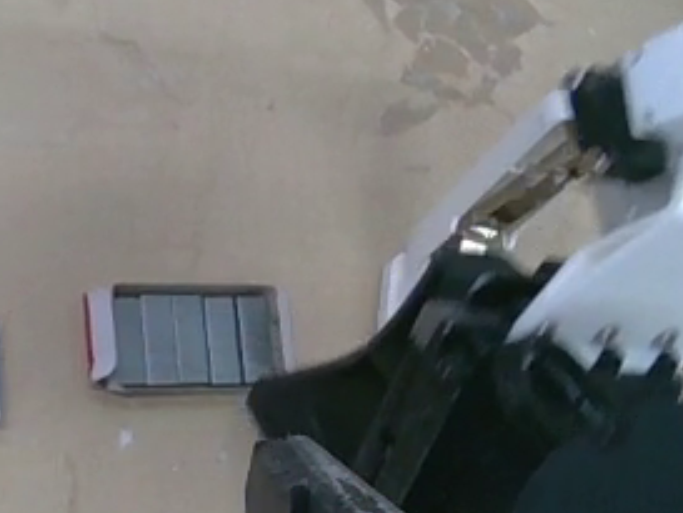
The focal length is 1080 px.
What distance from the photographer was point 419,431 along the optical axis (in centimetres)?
26.4

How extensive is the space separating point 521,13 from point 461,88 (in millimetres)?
59

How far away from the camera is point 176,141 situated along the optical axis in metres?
0.440

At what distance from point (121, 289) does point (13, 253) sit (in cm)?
4.3

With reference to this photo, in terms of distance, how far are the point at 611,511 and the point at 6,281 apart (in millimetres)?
278

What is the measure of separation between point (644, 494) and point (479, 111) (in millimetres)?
366

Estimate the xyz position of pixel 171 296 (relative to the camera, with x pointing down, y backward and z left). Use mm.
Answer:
(15, -411, 66)

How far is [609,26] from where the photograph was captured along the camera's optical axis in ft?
1.877

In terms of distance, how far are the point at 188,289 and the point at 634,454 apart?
0.263 m

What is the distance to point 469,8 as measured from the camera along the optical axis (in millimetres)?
533

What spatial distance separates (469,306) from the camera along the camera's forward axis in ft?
0.876

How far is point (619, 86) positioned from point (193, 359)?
219 millimetres

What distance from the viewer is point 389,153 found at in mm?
488

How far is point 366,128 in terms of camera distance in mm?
487

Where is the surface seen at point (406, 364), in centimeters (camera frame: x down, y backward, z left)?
(2.7, -27.7, -1.5)

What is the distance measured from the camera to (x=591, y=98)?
0.241 m

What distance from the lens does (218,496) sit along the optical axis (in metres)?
0.409

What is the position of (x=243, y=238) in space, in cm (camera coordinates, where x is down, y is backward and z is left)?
(-0.7, -44.3, 4.1)
